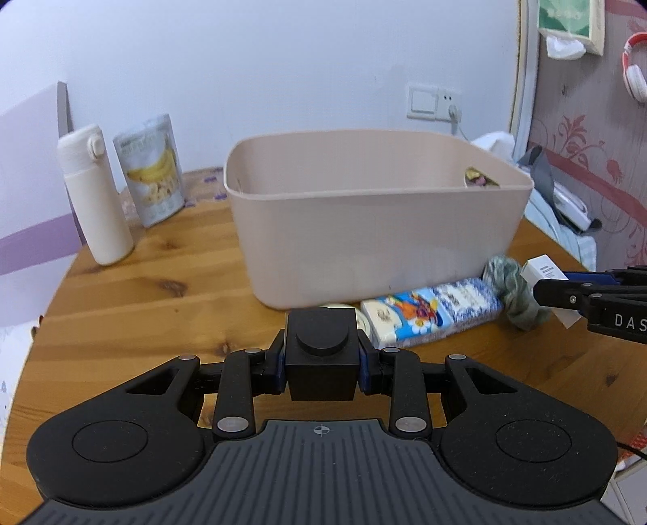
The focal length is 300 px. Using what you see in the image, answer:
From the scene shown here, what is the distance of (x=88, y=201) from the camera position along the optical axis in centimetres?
27.6

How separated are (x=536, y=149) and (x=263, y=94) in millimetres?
689

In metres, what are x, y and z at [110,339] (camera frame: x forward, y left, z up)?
(0.238, 0.208, -0.073)

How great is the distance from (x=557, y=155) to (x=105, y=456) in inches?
38.94

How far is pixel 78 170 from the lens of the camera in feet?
0.820

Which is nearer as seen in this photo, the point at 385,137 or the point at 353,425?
the point at 353,425

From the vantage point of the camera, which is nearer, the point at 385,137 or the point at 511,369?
the point at 511,369

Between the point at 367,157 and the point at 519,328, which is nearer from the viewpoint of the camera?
the point at 519,328

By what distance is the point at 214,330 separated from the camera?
0.836 ft

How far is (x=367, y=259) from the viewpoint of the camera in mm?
235

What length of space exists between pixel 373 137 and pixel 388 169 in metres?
0.051

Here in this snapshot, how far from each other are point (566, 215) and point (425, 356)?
0.567 metres

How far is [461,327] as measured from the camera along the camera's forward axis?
0.792 feet

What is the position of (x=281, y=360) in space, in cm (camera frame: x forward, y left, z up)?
(11.5, 1.6, -3.8)

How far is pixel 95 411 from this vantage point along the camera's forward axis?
0.053 meters

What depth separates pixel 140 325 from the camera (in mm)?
254

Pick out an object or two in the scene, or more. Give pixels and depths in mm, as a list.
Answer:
- banana snack pouch (152, 170): 386 mm
- cream flask (95, 194): 279 mm
- colourful tissue pack (421, 319): 235 mm
- beige plastic bin (376, 226): 214 mm
- green scrunchie (510, 291): 240 mm
- round knob (323, 333): 119 mm

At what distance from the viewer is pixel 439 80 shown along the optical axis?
0.621 meters
